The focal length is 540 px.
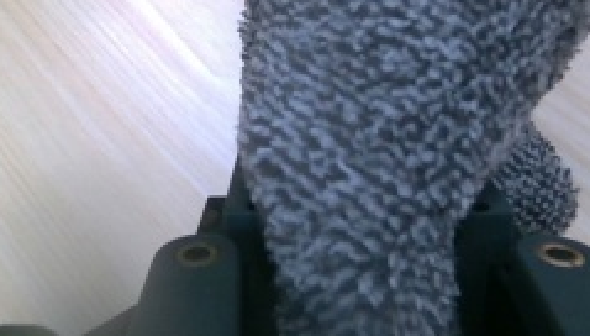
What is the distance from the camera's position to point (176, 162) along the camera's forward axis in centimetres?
17.8

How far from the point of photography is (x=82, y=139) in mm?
181

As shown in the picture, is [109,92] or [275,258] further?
[109,92]

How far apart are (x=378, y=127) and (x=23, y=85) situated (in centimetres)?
15.9

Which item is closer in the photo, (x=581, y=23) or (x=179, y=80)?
(x=581, y=23)

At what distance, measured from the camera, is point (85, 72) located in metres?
0.188

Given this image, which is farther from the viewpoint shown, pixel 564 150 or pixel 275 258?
pixel 564 150

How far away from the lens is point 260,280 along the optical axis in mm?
79

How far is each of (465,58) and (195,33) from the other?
13.9 cm

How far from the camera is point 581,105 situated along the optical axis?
0.602 ft

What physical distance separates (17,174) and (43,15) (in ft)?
0.200

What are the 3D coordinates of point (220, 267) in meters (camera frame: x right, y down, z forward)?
(-0.010, 0.013, 0.071)

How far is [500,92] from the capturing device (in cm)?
7.4

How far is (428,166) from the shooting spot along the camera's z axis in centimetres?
7.2

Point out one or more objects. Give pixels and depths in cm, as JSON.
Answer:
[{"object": "cloth", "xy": [394, 62], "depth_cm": 7.2}]

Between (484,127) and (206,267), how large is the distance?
1.67 inches

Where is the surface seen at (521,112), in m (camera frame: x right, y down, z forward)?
(0.034, -0.008, 0.079)

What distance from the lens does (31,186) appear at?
0.176m
